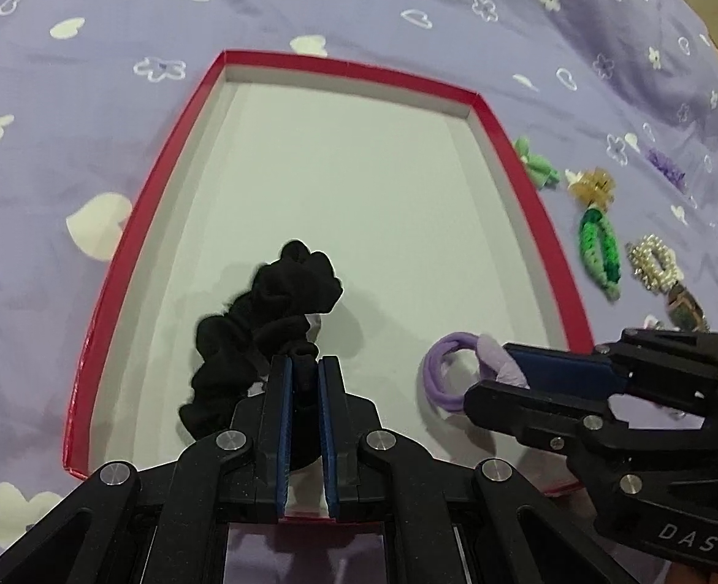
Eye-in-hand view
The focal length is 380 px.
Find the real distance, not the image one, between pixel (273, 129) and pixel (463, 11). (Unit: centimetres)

36.1 centimetres

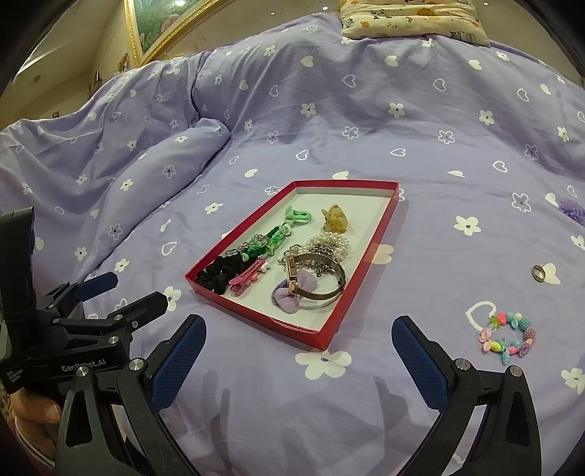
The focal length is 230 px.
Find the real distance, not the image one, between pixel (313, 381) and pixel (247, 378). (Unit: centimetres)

5.4 centimetres

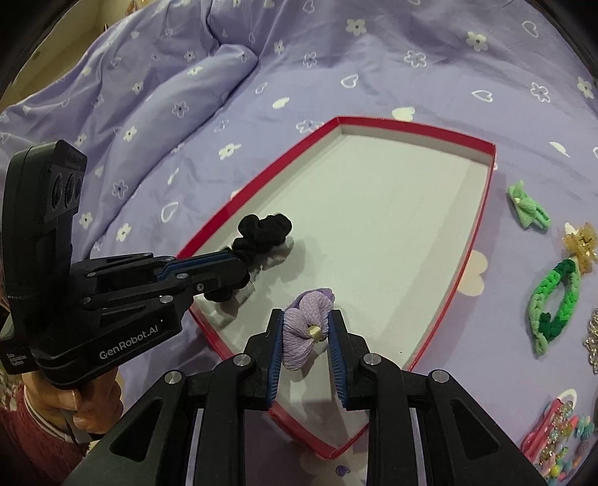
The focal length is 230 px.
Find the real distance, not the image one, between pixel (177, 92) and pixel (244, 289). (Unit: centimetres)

57.4 centimetres

